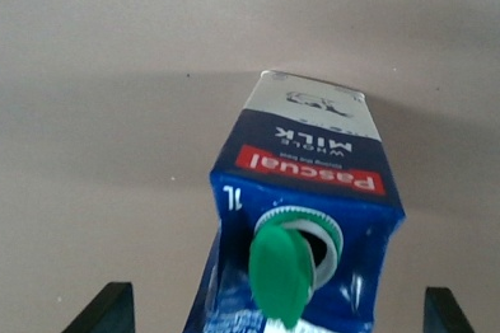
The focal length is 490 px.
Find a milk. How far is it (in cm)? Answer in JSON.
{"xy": [303, 244], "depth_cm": 15.6}
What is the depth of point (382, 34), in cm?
34.1
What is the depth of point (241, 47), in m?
0.345
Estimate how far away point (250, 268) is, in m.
0.162
